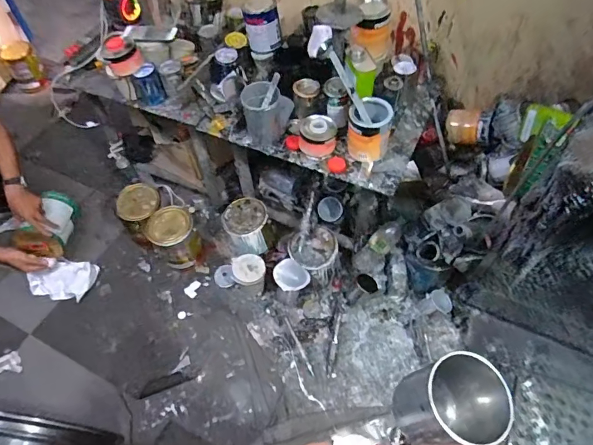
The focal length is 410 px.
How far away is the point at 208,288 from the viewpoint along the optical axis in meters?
1.523

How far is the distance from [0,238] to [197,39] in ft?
3.940

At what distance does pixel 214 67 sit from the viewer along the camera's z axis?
1248mm

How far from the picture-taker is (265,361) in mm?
1363

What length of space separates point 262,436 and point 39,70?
2118 mm

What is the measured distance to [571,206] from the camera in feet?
2.218

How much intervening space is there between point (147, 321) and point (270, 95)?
90.3 cm

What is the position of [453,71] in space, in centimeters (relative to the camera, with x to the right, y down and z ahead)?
(48.0, -46.0, 126.5)

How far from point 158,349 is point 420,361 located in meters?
0.871

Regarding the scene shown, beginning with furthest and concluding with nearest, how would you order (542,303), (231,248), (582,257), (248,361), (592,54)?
(231,248) → (248,361) → (542,303) → (592,54) → (582,257)

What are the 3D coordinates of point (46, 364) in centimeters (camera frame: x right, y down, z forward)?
(-83.1, 47.2, 137.8)

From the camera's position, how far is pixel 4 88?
2.191m

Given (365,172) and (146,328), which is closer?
(365,172)

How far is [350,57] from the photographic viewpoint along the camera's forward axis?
109.6 cm

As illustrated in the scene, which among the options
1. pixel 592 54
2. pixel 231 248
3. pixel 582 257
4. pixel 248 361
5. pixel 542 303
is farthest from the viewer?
pixel 231 248

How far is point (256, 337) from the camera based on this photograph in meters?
1.411

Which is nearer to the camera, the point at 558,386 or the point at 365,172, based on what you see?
the point at 365,172

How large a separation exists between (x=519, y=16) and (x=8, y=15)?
2.469 m

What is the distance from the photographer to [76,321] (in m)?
1.471

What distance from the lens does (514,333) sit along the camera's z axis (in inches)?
52.90

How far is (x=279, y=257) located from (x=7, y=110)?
1561 mm

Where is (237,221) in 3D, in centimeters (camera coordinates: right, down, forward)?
(-20.4, -0.5, 142.7)
